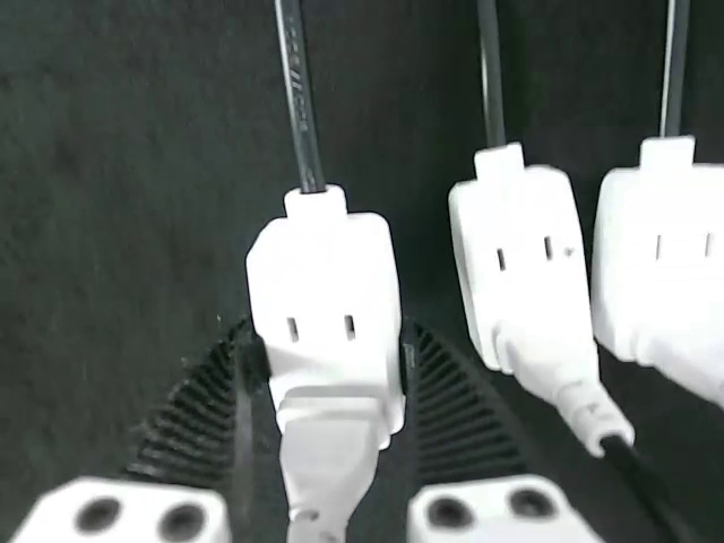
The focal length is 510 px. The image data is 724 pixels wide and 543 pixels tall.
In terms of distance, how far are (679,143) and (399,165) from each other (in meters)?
0.069

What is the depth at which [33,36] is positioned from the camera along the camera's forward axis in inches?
5.48

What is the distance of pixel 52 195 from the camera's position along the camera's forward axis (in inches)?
5.93

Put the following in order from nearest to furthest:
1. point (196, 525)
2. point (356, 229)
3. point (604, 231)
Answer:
1. point (196, 525)
2. point (356, 229)
3. point (604, 231)

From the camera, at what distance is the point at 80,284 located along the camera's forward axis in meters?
0.157

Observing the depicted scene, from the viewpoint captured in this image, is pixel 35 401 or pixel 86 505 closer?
pixel 86 505

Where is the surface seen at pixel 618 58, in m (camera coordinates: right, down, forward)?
(0.069, -0.054, 0.136)

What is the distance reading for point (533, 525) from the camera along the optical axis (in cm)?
7.1

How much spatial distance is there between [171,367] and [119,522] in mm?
95

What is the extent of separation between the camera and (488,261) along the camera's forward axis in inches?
5.04

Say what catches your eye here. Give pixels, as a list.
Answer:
- white cord socket [326,283]

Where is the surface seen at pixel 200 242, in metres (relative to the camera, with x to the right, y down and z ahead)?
(-0.046, -0.006, 0.153)

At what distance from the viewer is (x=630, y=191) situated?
12.7 cm

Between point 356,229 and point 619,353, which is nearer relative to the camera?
point 356,229

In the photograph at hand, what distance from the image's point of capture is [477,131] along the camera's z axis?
0.142m

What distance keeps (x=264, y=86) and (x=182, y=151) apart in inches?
1.16

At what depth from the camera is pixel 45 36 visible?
139 mm

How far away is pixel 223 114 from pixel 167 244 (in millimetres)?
42
